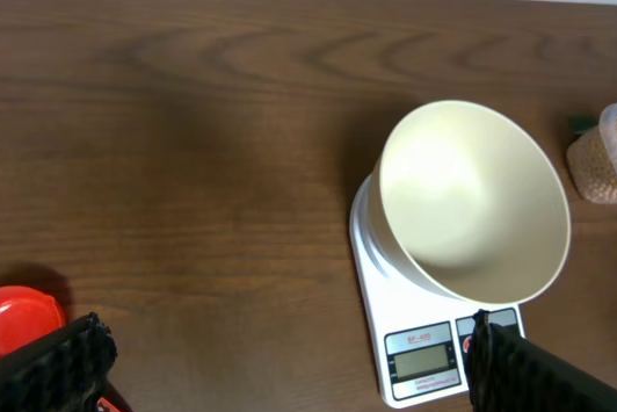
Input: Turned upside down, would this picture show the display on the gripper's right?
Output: no
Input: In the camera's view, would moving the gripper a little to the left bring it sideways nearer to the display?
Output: no
